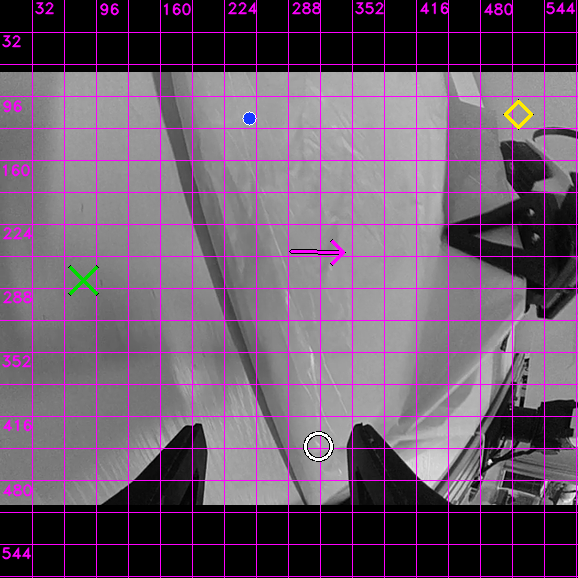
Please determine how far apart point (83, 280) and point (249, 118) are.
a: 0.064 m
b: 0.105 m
b
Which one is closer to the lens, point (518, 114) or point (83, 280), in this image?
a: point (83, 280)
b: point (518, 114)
a
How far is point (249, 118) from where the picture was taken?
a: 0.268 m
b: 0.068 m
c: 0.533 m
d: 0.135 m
d
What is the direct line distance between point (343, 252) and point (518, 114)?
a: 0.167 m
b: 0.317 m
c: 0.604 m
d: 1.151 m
c
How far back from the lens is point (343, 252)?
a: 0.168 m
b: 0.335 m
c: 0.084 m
a
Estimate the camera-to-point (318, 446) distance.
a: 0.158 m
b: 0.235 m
a
